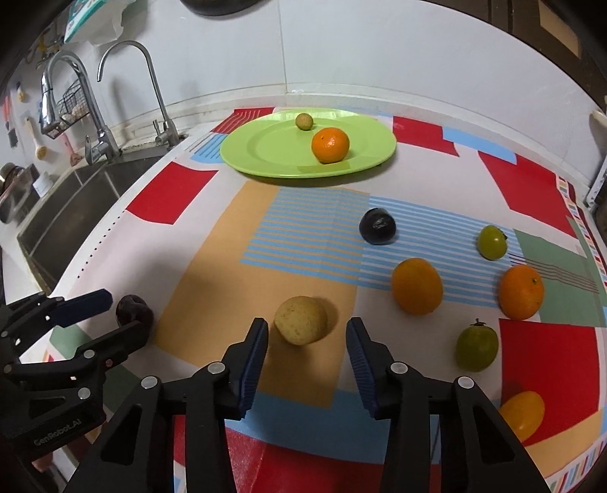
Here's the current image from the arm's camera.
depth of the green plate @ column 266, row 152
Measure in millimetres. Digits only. 259
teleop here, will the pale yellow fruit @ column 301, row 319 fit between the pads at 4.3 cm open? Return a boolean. true
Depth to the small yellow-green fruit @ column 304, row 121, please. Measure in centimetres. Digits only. 28.4
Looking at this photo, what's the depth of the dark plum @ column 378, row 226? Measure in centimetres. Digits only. 15.4
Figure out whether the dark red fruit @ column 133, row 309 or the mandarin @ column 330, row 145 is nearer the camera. dark red fruit
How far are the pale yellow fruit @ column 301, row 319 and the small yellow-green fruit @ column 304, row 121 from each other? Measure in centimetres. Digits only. 27.9
